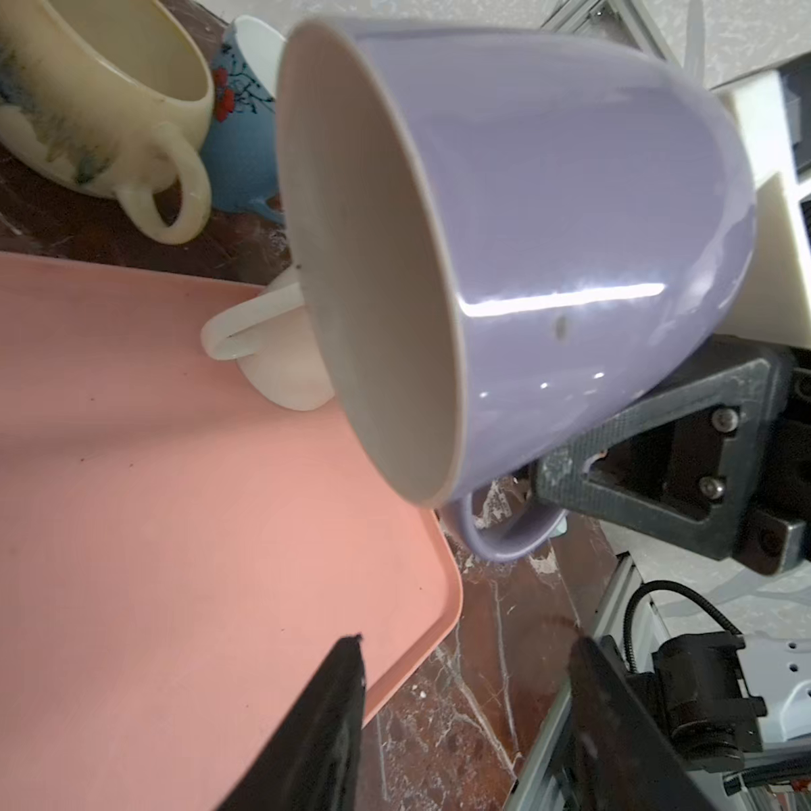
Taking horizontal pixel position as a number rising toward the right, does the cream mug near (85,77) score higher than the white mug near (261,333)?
no
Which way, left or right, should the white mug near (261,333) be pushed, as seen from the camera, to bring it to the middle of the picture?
right
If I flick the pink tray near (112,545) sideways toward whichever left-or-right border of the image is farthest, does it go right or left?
right
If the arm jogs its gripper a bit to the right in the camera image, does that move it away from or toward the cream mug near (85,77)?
away from
